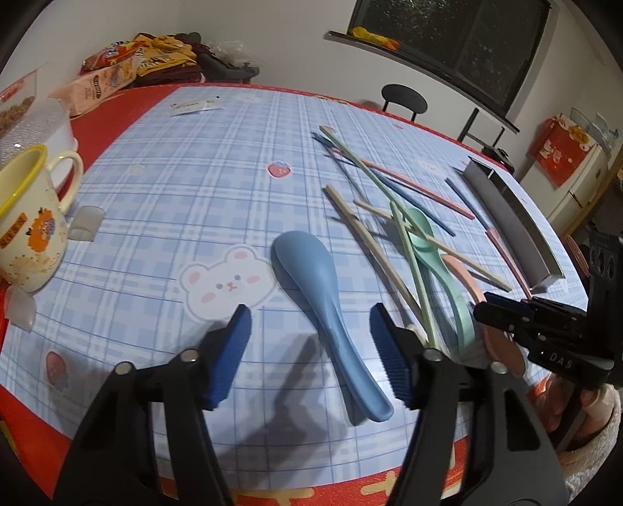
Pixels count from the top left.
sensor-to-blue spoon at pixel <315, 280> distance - 6.1 inches.
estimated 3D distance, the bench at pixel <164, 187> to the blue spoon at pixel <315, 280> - 6.6 inches.
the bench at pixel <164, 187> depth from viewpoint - 7.5 inches.
